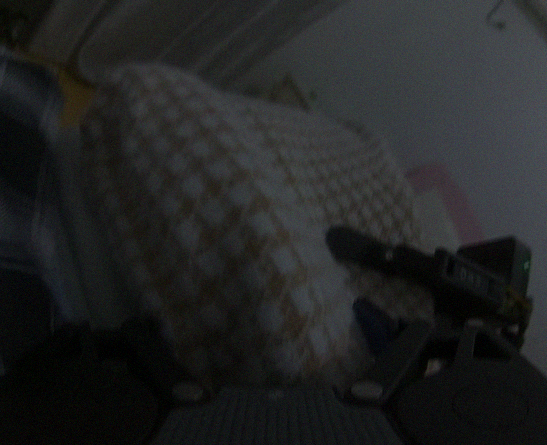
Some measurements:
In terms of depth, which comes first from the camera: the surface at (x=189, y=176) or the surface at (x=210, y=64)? The surface at (x=189, y=176)
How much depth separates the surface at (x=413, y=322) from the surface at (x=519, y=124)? Around 111.8 cm
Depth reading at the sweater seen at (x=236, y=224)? Around 10.2 cm
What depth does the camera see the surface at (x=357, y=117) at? Around 160.4 cm
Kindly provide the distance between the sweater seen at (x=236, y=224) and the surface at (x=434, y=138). Around 168.8 cm
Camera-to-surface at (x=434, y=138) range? Around 145.2 cm
